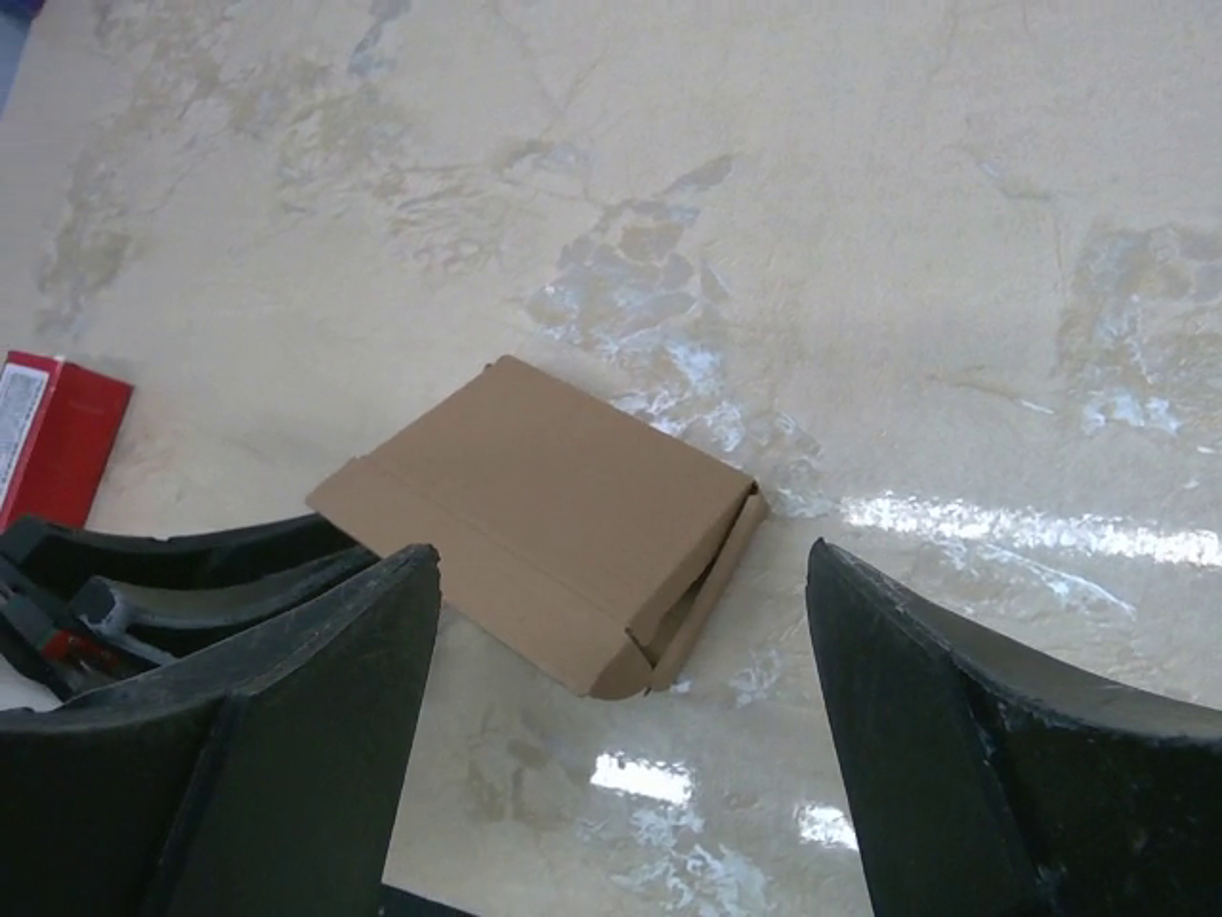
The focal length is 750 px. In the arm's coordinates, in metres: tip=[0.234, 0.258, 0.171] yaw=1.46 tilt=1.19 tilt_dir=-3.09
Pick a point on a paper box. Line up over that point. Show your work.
Paper box: pixel (545, 501)
Spot straight below the gripper: (774, 621)
Offset right in the picture: about -0.068 m
Offset up in the picture: about 0.040 m
Picture right, in the arm's axes = (cos(yaw), sin(yaw)) = (cos(1.46), sin(1.46)) = (0.111, 0.994)
Picture up, in the arm's axes = (-sin(yaw), cos(yaw)) = (-0.994, 0.111)
Move = offset right * picture right + offset up * picture up = -0.068 * (0.111, 0.994) + 0.040 * (-0.994, 0.111) = (-0.047, -0.063) m
Goal = tip + move = (0.234, 0.258) + (-0.047, -0.063) = (0.187, 0.195) m
Length of the move = sqrt((-0.047)^2 + (-0.063)^2) = 0.079 m
Already lined up (within 0.02 m)? 0.079 >= 0.02, so no
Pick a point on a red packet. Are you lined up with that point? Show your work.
Red packet: pixel (52, 440)
Spot straight below the gripper: (774, 621)
Offset right in the picture: about -0.383 m
Offset up in the picture: about 0.103 m
Picture right, in the arm's axes = (cos(yaw), sin(yaw)) = (cos(1.46), sin(1.46)) = (0.111, 0.994)
Picture up, in the arm's axes = (-sin(yaw), cos(yaw)) = (-0.994, 0.111)
Move = offset right * picture right + offset up * picture up = -0.383 * (0.111, 0.994) + 0.103 * (-0.994, 0.111) = (-0.145, -0.369) m
Goal = tip + move = (0.234, 0.258) + (-0.145, -0.369) = (0.089, -0.111) m
Length of the move = sqrt((-0.145)^2 + (-0.369)^2) = 0.396 m
Lined up (within 0.02 m)? 0.396 >= 0.02, so no
